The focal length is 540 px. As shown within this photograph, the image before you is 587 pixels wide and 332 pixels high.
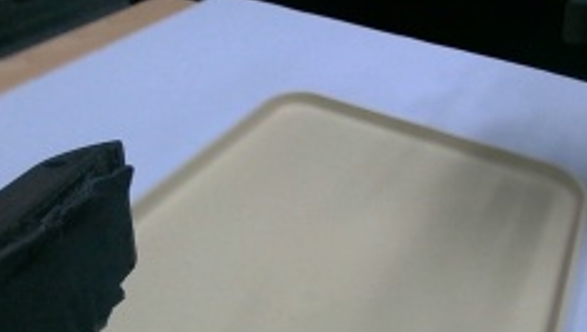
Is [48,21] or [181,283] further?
[48,21]

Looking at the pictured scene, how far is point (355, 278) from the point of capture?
32.6cm

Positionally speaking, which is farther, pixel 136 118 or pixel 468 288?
pixel 136 118

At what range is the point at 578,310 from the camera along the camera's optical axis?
298mm

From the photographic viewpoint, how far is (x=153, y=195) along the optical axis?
37.5cm

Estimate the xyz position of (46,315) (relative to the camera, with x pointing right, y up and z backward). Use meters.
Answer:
(-0.031, -0.019, -0.072)

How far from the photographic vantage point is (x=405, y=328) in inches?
11.66

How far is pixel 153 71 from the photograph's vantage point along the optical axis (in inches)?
21.42

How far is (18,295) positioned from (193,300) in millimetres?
257

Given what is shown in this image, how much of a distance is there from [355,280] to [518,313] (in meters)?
0.095

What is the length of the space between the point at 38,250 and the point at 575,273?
32.0 centimetres

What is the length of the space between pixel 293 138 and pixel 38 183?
37.0 centimetres

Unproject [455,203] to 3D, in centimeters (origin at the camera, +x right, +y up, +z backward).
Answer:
(11.6, -2.7, -37.9)

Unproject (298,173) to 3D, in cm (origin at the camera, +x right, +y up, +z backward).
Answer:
(0.5, -0.5, -40.8)

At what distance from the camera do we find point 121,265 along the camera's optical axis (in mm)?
89

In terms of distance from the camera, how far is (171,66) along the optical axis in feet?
1.808

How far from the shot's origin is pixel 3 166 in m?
0.419

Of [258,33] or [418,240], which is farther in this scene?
[258,33]

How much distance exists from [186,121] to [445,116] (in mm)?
227

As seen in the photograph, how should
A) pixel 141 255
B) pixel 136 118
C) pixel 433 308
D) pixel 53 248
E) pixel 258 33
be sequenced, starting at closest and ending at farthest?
pixel 53 248
pixel 433 308
pixel 141 255
pixel 136 118
pixel 258 33

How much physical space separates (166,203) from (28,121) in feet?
0.558

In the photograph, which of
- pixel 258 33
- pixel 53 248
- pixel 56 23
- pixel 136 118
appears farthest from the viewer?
pixel 56 23

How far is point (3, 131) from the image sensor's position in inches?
17.96
